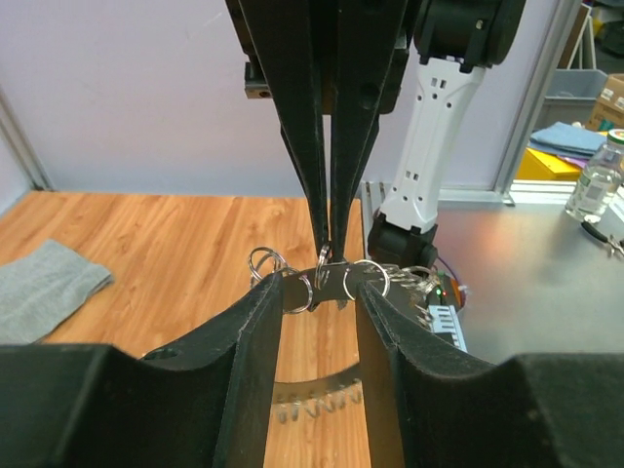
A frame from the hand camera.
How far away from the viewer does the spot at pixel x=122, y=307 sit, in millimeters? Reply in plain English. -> From the lens, the spot at pixel x=122, y=307 is about 573 mm away.
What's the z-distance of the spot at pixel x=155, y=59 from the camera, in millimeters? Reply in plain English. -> The spot at pixel x=155, y=59 lies at roughly 687 mm from the camera.
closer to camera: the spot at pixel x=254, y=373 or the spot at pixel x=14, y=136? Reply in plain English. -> Between the spot at pixel x=254, y=373 and the spot at pixel x=14, y=136, the lens is nearest to the spot at pixel x=254, y=373.
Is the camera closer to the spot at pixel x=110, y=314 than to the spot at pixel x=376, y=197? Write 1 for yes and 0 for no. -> 1
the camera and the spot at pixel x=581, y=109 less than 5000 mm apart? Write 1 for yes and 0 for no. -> 1
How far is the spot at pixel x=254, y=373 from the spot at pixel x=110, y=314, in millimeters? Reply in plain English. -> The distance from the spot at pixel x=254, y=373 to the spot at pixel x=110, y=314 is 562 mm.
